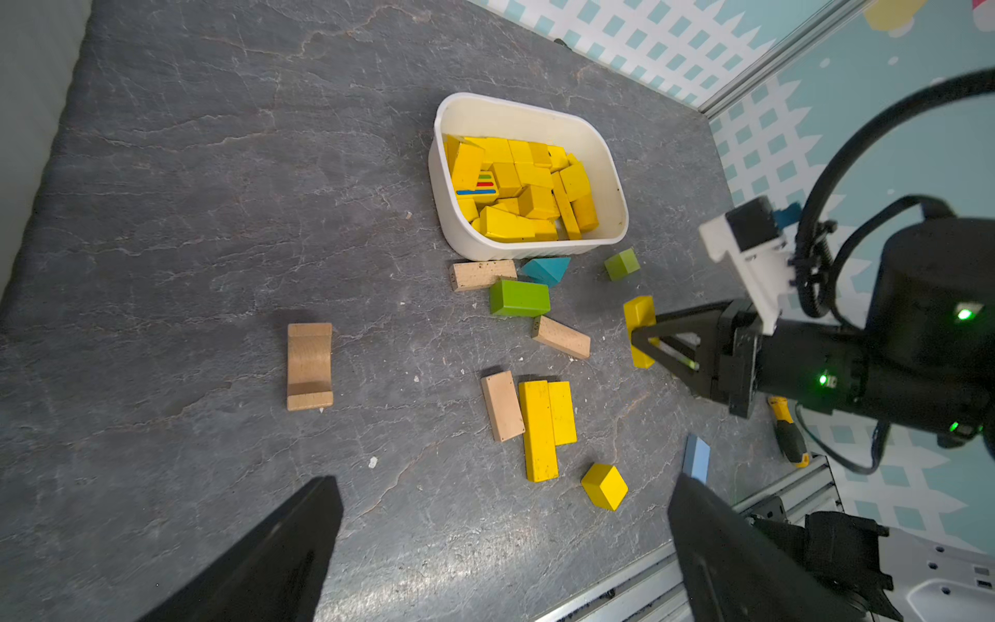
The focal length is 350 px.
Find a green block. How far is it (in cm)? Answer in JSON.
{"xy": [520, 299], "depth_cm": 36.5}
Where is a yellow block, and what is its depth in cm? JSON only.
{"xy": [534, 392], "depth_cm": 36.1}
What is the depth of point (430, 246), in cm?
36.3
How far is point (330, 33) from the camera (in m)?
0.37
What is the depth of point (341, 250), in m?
0.32
